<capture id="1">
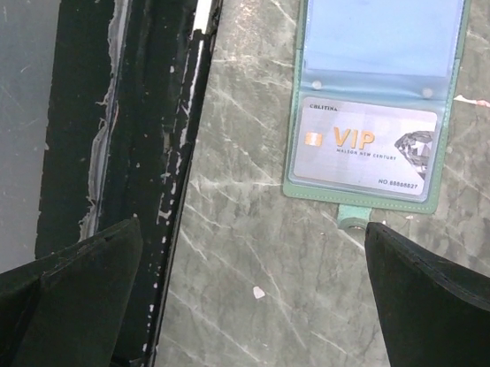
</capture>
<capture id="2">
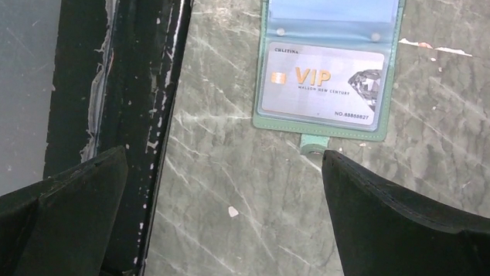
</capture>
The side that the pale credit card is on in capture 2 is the right.
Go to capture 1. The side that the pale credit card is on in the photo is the right.
